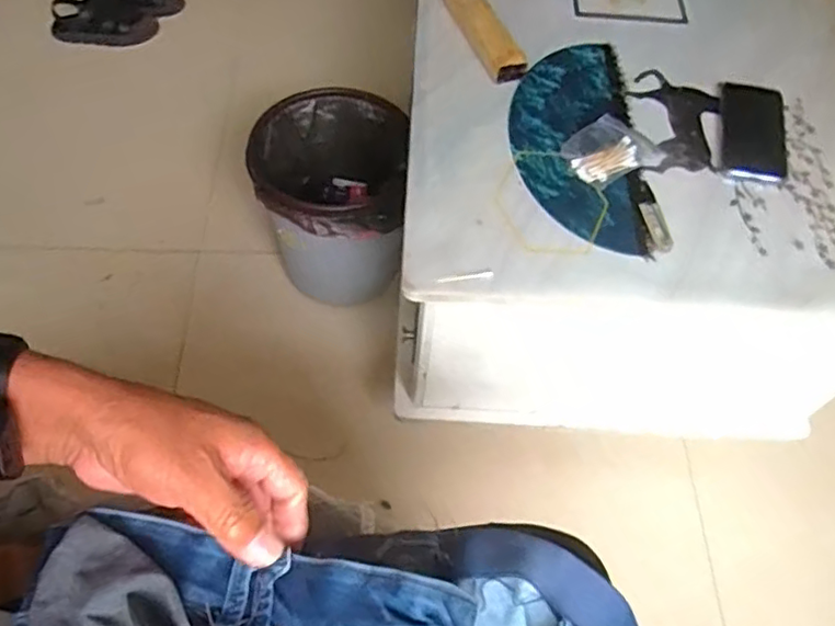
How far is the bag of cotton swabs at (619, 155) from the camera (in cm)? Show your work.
Edge pixels: (576, 177), (642, 134)
Physical size ≈ 9.2 cm
Size in the image = sqrt((642 - 576)^2 + (177 - 134)^2) = 79 px
Focal length ≈ 660 px
Depth = focal length * physical size / size in the image = 660 * 9.2 / 79 = 76.9 cm
